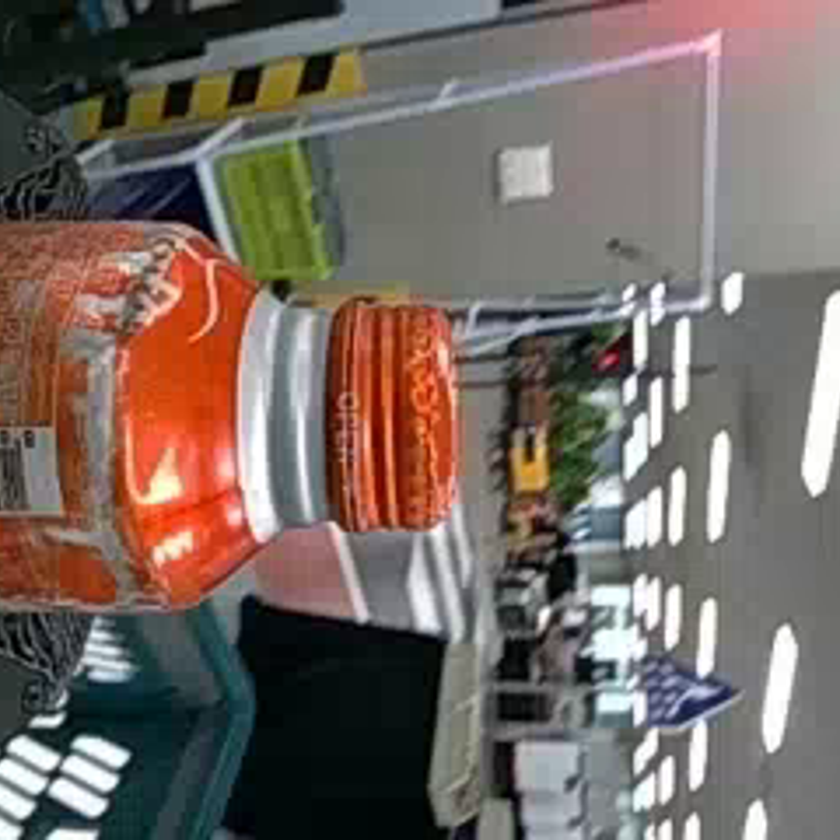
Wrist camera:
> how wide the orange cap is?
That'd be about 0.9 inches.
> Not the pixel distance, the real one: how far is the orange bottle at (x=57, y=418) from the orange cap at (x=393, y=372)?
It comes to 2.0 inches.
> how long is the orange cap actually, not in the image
Estimated 1.5 inches.
